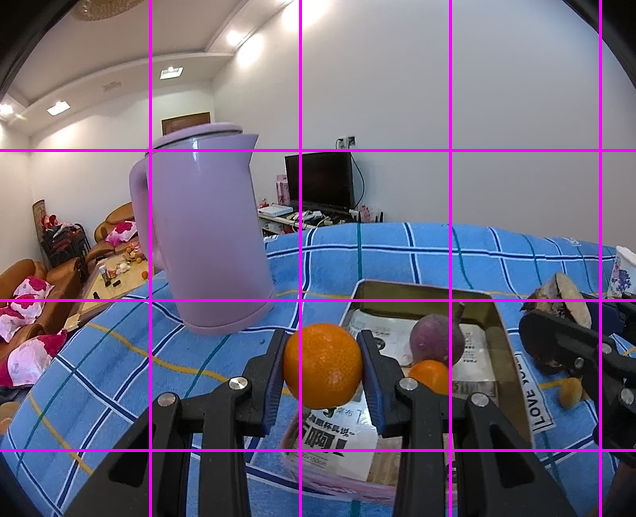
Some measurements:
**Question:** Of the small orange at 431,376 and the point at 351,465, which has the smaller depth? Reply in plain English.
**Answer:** The point at 351,465.

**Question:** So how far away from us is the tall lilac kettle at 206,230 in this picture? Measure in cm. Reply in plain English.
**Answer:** It's 22.1 cm away.

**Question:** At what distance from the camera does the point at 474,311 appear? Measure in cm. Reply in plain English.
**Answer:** The depth is 22.6 cm.

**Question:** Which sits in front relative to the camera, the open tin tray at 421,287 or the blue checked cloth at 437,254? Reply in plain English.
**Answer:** The open tin tray is the nearer one.

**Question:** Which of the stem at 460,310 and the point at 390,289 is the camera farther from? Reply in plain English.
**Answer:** It's the point at 390,289.

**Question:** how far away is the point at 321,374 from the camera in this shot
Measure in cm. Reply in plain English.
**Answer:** The point at 321,374 sits about 8.9 cm away.

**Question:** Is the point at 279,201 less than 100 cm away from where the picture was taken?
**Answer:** No.

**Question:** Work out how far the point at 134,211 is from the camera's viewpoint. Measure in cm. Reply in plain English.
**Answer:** 25.3 cm.

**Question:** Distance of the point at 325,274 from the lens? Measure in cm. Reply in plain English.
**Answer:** Estimated at 34.3 cm.

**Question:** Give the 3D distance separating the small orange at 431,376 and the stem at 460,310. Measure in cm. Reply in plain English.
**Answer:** 6.5 cm

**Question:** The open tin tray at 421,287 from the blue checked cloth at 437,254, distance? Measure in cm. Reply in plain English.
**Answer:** I'd say 12.4 cm.

